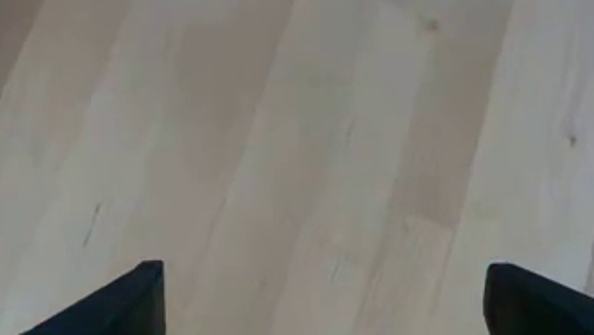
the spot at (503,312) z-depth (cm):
10.1
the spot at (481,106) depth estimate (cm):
39.1
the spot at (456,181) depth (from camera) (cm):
37.6
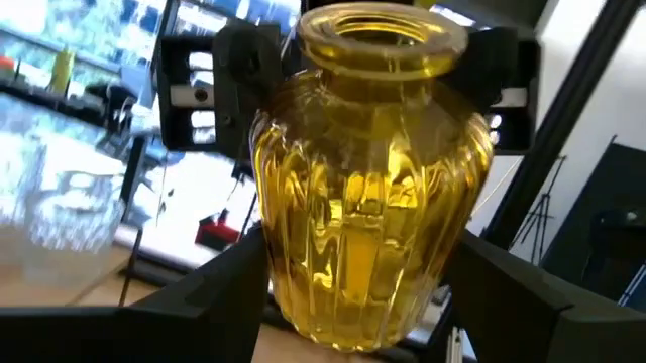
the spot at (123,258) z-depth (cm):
36.0
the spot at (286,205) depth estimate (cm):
7.7
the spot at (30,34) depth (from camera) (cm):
214.0
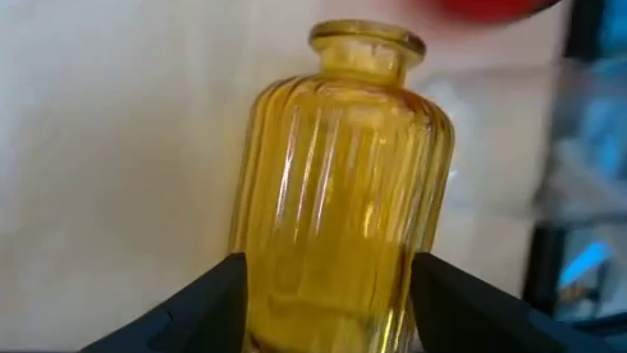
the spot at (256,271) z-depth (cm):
10.0
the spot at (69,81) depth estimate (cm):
11.3
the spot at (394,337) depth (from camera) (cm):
10.1
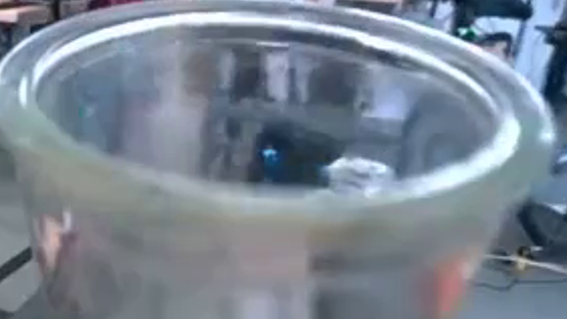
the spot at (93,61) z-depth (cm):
8.0
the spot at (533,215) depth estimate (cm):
322.5
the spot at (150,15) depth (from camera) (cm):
8.5
